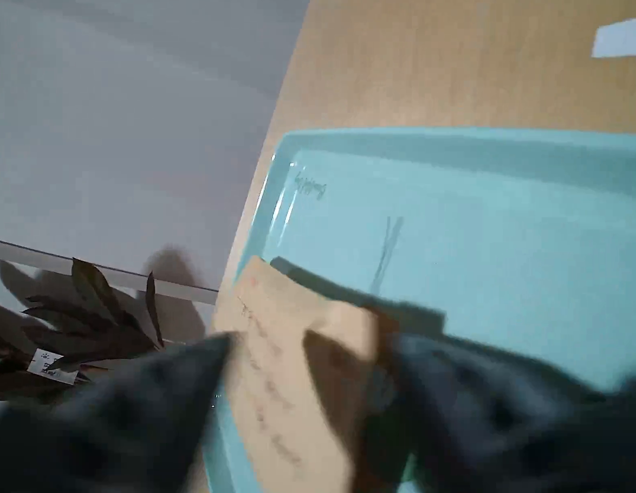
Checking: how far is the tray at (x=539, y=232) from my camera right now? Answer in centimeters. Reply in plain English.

The depth is 10.2 cm.

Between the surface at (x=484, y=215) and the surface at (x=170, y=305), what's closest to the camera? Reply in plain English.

the surface at (x=484, y=215)

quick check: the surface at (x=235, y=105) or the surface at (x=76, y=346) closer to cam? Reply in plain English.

The surface at (x=76, y=346) is nearer the lens.

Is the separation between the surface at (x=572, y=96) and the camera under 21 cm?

yes

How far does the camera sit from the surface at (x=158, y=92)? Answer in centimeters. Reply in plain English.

131.0 cm or so.

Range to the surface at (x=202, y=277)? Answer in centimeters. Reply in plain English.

148.7 cm or so.

